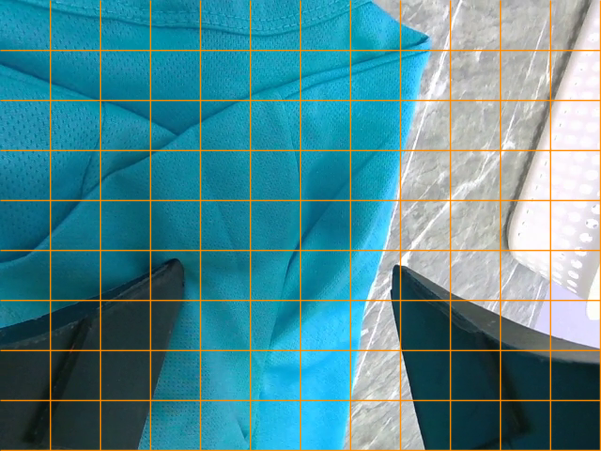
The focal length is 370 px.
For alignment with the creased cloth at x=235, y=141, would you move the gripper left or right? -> left
